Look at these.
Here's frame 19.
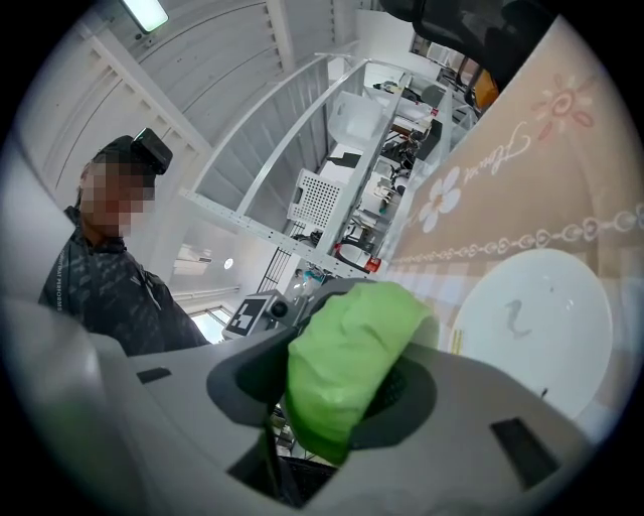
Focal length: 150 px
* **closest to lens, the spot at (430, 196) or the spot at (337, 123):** The spot at (430, 196)
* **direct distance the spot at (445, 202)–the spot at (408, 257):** 167mm
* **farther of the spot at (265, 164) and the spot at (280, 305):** The spot at (265, 164)
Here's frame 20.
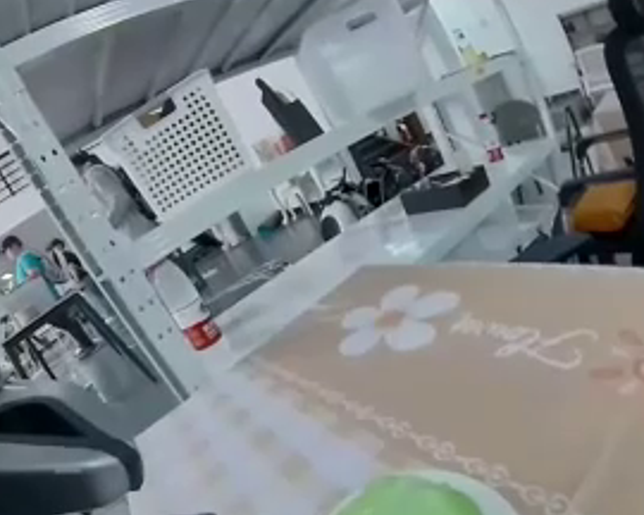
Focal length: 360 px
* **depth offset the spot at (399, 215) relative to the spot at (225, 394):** 965mm
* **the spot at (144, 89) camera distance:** 1056mm
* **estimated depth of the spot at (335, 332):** 558mm
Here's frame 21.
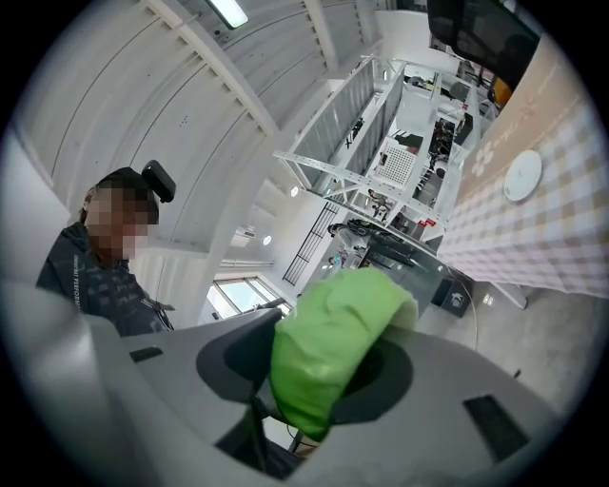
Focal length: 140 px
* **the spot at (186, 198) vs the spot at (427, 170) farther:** The spot at (427, 170)
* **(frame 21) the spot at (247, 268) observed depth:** 6117mm
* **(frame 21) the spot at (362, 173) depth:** 1362mm
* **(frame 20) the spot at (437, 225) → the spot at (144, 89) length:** 1014mm
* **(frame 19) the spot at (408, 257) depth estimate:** 383mm
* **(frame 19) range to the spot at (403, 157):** 1602mm
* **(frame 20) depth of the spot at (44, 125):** 479mm
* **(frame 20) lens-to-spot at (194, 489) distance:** 335mm
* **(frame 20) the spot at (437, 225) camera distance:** 1186mm
